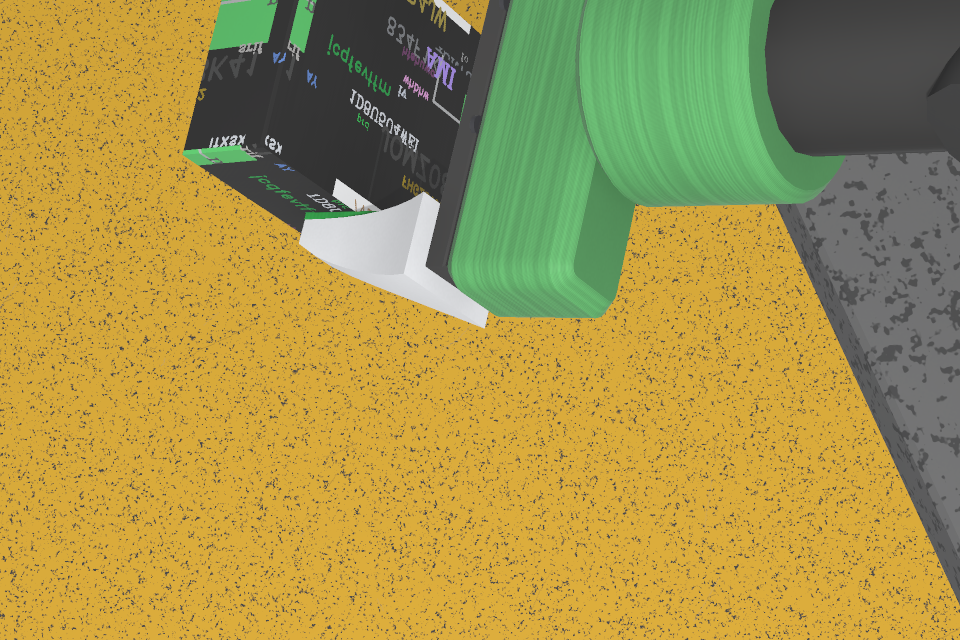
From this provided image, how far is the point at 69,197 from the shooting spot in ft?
4.41

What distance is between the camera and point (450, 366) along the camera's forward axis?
131.3 cm

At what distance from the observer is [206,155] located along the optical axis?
51.0 cm

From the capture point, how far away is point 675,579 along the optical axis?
1278 mm

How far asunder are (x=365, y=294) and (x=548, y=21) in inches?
32.83

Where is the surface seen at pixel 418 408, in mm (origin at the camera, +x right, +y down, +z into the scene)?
(-39, 57, 1306)

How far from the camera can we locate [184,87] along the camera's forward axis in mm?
1361

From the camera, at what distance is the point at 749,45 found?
0.45 m

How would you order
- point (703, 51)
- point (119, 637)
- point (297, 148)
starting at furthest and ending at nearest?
1. point (119, 637)
2. point (297, 148)
3. point (703, 51)

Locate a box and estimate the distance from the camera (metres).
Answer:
(332, 102), 0.521 metres

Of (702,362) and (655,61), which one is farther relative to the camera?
(702,362)

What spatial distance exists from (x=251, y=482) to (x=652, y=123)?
869 mm

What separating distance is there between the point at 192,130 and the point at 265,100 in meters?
0.02

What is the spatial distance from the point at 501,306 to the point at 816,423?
2.741 ft

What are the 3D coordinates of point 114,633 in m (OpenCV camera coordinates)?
(-0.228, 0.196, 1.275)

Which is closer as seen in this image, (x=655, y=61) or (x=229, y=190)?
(x=655, y=61)

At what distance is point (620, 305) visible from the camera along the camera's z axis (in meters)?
1.32

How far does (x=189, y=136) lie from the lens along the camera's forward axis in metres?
0.51
